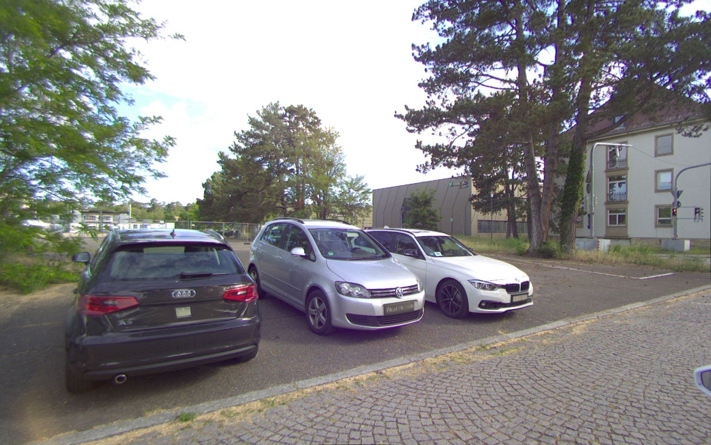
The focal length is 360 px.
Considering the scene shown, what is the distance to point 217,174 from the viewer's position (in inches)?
2914

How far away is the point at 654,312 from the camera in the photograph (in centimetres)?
702

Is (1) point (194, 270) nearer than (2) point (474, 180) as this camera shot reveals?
Yes

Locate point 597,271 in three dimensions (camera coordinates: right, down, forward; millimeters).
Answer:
(8168, 1510, 12461)

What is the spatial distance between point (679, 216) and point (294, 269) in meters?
44.4

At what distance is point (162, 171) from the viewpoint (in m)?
13.4

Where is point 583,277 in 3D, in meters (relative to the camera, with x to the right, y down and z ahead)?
(6.82, 1.51, 11.04)

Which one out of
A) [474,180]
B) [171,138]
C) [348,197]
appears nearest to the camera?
[171,138]

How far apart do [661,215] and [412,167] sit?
35.3m

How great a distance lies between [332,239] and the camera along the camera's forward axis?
23.2ft

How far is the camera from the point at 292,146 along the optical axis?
46.8 metres

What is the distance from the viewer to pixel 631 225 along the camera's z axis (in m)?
39.2

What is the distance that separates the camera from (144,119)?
8.34 meters

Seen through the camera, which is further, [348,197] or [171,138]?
[348,197]

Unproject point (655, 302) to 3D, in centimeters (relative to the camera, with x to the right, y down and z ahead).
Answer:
(671, 166, 823)

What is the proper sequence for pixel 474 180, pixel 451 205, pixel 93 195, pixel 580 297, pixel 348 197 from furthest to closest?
pixel 451 205
pixel 474 180
pixel 348 197
pixel 93 195
pixel 580 297

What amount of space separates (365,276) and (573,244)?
1833 centimetres

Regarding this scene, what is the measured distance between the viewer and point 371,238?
21.8 feet

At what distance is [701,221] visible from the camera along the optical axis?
113 ft

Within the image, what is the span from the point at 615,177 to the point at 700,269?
32664 mm

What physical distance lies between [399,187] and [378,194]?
721 centimetres

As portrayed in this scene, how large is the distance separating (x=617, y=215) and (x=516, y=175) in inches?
532
